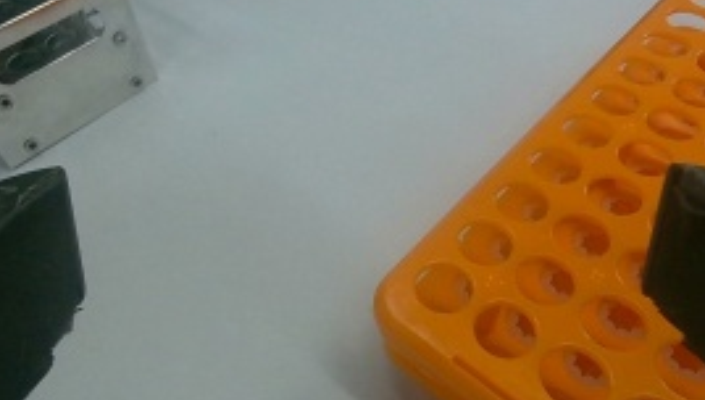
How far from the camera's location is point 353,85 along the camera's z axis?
12.96 inches

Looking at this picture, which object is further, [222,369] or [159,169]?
[159,169]

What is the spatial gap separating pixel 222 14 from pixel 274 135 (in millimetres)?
135

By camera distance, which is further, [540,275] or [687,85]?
[687,85]

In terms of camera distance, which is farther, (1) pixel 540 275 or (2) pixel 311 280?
(2) pixel 311 280

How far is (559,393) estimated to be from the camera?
16.3cm

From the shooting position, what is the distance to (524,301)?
0.586 feet

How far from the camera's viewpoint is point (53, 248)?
7.6 cm

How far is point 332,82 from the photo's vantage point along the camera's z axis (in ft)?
1.088

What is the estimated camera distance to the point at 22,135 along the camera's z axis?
0.986ft

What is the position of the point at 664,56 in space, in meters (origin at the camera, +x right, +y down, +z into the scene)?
(0.132, -0.061, 0.248)

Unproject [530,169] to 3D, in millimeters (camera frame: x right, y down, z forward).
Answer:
(64, -11, 213)

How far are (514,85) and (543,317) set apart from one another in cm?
17.5

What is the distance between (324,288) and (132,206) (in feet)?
0.366

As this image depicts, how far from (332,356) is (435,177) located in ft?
0.335

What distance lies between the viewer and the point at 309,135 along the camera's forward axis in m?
0.305

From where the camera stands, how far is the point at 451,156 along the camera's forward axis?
0.943 ft
